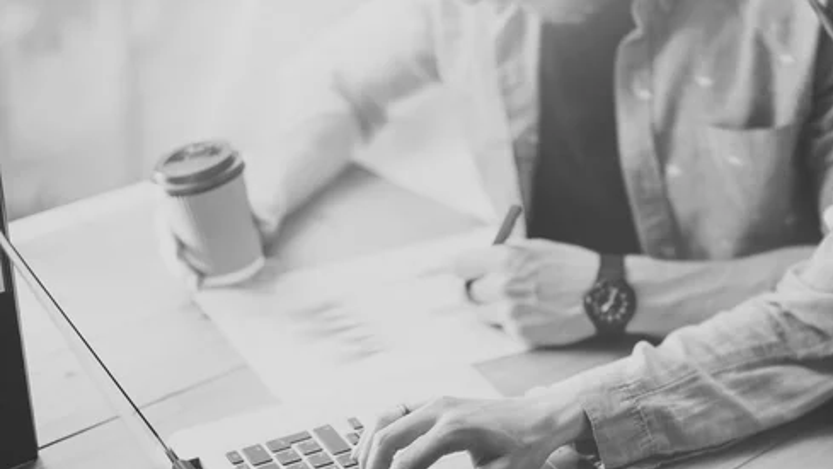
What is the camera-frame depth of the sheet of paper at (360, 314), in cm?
110.7
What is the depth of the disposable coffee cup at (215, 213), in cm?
114.9
